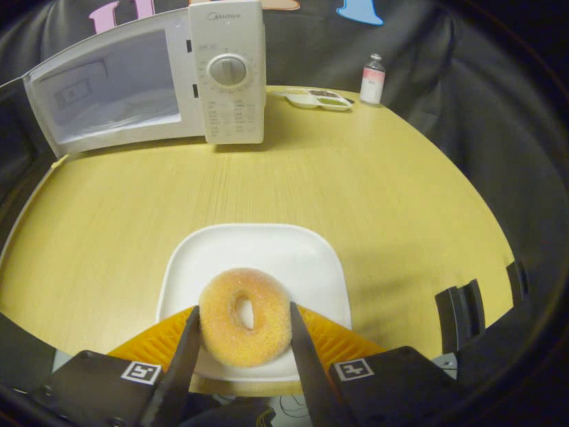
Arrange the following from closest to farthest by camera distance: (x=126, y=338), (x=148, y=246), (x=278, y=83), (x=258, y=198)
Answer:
(x=126, y=338)
(x=148, y=246)
(x=258, y=198)
(x=278, y=83)

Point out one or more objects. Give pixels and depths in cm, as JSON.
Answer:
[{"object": "doughnut", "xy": [245, 316], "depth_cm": 13.6}, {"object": "plate", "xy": [256, 248], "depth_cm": 18.8}, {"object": "table", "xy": [352, 172], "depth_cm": 28.6}]

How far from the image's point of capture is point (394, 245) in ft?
0.69

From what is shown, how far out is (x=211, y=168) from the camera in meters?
0.27

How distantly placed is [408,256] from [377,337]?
98 mm

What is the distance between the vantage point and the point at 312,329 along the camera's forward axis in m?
0.11

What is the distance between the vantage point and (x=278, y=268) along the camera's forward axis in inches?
6.97

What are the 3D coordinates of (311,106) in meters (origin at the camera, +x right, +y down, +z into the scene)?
(0.070, -0.267, 0.440)

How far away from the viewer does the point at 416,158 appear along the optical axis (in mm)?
347

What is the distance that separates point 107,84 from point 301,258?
0.53m

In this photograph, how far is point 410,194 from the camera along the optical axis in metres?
0.27

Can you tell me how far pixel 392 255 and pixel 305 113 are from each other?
1.171 ft

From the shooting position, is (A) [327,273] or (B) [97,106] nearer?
(A) [327,273]

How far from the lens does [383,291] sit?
17.3 centimetres

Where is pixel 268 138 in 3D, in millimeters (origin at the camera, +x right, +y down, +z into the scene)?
(-21, -133, 330)

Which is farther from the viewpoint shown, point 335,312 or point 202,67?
point 202,67

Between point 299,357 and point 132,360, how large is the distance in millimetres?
86

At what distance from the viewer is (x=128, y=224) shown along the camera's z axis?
0.625 ft
